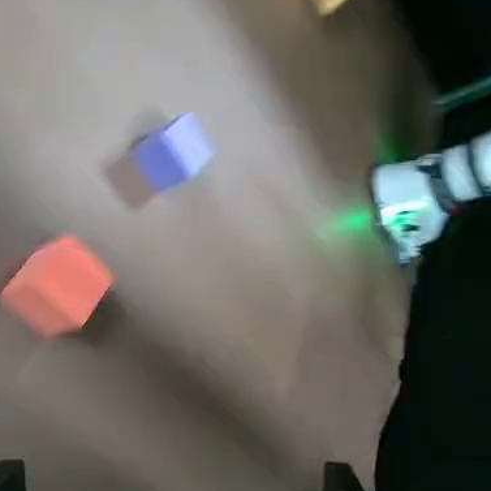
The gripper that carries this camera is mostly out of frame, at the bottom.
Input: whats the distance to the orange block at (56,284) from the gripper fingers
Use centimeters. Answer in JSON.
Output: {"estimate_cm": 31.6}
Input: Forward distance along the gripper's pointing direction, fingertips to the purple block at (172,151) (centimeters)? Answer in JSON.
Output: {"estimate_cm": 37.5}
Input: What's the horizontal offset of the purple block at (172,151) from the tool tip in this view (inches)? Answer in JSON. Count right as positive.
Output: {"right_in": -1.2}
